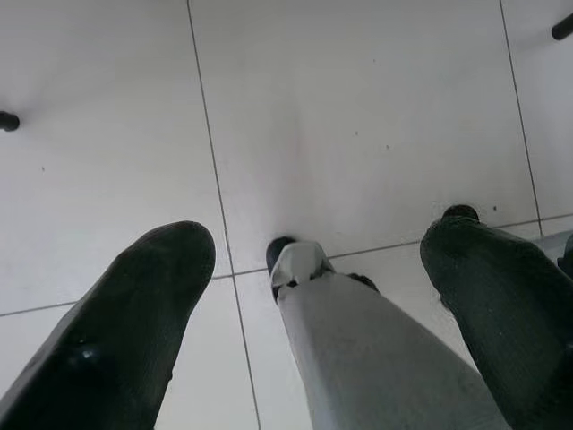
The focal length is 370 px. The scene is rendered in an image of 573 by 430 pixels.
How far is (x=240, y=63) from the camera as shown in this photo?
0.618 metres

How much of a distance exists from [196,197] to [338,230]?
0.253 metres

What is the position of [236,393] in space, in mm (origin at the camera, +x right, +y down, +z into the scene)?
(-92, 312, 631)

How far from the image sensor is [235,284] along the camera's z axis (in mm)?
632

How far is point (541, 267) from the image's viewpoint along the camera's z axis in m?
0.068

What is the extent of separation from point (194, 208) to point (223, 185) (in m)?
0.062

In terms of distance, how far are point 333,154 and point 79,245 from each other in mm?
464

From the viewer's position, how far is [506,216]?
65.9cm

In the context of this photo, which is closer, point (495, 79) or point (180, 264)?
point (180, 264)

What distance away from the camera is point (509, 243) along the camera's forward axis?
0.252ft

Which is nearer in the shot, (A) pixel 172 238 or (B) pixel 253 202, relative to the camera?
(A) pixel 172 238

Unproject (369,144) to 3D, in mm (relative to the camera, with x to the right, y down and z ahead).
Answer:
(139, -121, 638)

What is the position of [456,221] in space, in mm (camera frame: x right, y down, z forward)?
(43, 2, 95)

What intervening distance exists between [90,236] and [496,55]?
0.782m

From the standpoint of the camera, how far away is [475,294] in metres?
0.079

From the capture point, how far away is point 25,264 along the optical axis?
0.621 m

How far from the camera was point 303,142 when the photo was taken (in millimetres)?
630

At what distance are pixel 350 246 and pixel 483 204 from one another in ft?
0.839

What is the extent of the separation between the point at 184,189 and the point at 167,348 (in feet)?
1.875

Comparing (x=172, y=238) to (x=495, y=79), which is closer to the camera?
(x=172, y=238)

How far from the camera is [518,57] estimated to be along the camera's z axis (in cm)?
65.2
